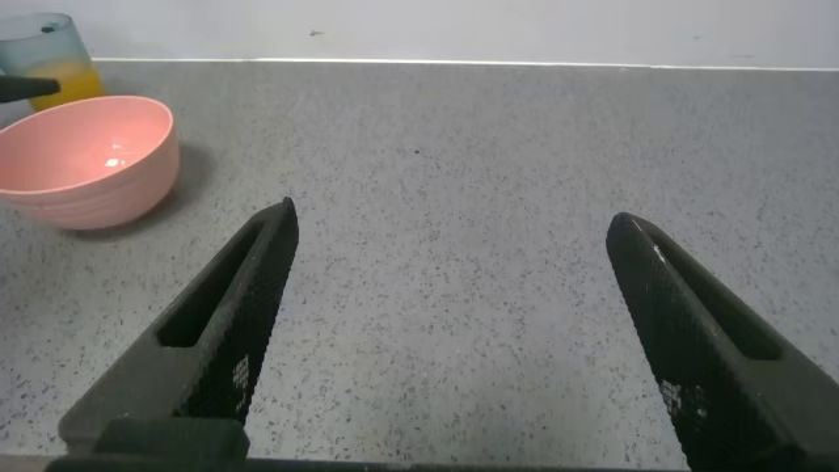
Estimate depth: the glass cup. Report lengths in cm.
I'd estimate 44.0 centimeters.
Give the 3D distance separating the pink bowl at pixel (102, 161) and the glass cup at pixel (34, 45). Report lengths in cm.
Somewhere around 16.4 centimeters.
